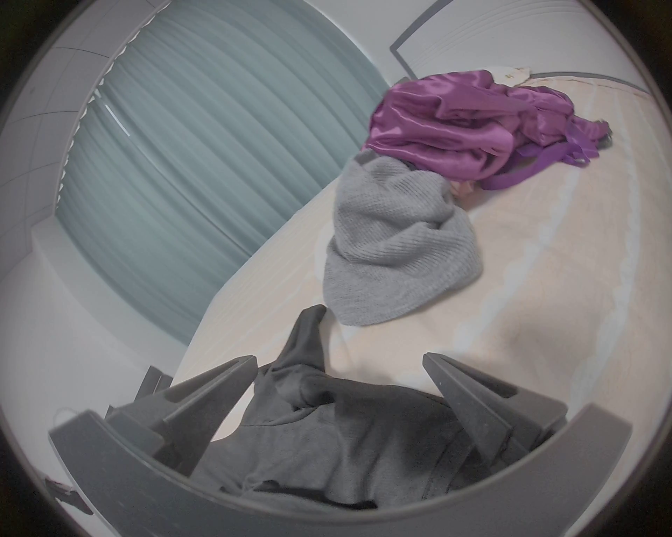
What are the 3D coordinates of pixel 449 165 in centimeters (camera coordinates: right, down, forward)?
(9.2, -8.3, 12.1)

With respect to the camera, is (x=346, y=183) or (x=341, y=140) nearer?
(x=346, y=183)

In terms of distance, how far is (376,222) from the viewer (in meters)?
0.148

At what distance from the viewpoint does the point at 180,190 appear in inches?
41.28

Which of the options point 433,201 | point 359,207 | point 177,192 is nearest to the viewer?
point 433,201

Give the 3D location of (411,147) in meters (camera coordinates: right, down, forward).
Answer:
(0.064, -0.102, 0.130)

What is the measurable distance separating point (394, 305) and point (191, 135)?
162.2cm

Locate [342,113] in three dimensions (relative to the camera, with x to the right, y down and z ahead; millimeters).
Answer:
(42, -1097, 1054)

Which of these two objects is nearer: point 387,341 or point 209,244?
point 387,341

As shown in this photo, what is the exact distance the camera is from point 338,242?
6.35 inches

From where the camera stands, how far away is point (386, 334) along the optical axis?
142mm

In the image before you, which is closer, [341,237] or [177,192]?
[341,237]

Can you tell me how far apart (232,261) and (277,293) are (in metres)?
1.283

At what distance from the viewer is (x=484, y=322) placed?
97mm

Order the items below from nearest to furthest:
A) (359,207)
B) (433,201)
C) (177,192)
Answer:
(433,201), (359,207), (177,192)

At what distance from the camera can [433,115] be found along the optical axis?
10.7 cm

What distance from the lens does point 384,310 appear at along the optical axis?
0.142m

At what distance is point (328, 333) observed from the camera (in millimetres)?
188

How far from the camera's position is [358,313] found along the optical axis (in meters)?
0.158

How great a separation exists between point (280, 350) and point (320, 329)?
0.075 metres

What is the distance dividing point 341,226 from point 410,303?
85 millimetres

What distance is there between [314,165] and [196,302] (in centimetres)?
172.4

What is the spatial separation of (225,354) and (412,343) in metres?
0.408
